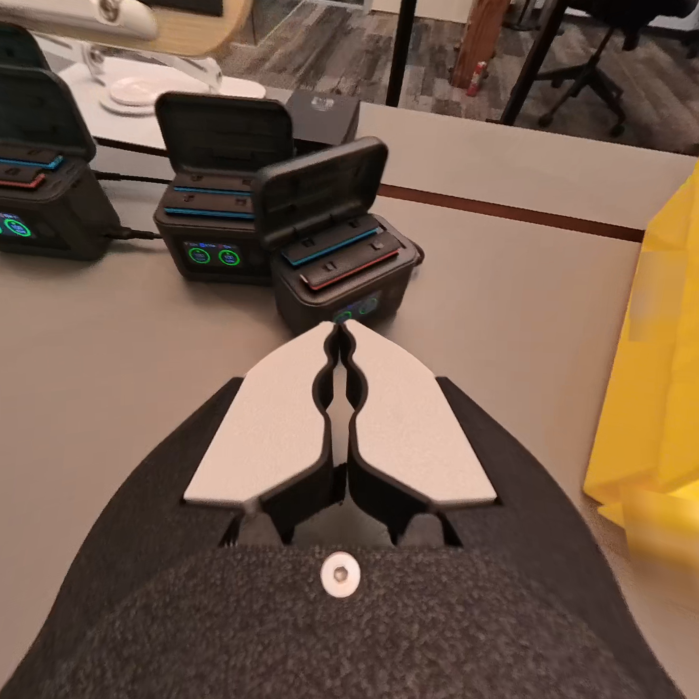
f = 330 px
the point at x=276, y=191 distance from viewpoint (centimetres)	15.1
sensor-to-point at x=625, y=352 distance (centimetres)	20.3
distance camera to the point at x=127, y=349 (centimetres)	19.0
